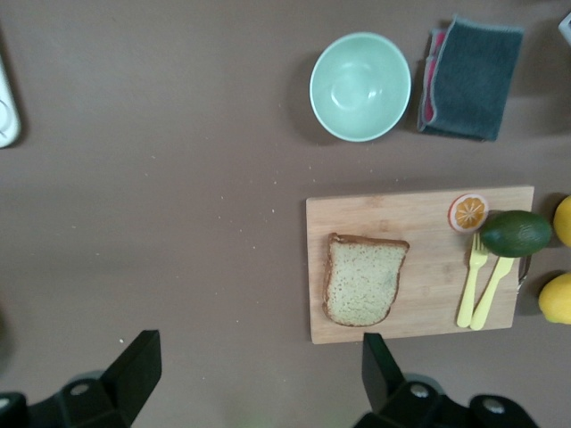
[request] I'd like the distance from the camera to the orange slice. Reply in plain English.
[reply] That's 49.4 centimetres.
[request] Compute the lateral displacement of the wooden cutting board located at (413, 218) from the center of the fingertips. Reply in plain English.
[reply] Looks like 19.6 centimetres to the right.
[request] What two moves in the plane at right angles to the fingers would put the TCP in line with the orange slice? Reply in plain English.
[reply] Just 27.4 centimetres to the right and 2.9 centimetres up.
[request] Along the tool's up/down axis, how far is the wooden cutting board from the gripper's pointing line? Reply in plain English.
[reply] Estimate: 1.7 centimetres up.
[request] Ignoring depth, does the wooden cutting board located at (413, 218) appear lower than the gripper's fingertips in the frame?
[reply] Nope.
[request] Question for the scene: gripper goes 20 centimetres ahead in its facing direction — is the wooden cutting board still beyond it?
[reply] Yep
